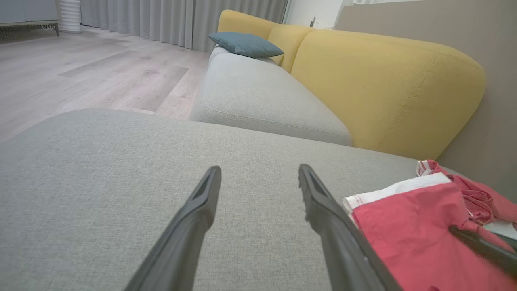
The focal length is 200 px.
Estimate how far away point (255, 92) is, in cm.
70.2
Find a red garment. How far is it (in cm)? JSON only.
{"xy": [478, 194], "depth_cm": 31.6}
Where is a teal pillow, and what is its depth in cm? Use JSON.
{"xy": [246, 45], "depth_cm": 151.4}
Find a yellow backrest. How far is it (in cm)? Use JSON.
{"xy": [399, 86], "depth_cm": 60.0}
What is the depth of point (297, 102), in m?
0.736
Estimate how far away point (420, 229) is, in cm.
22.9
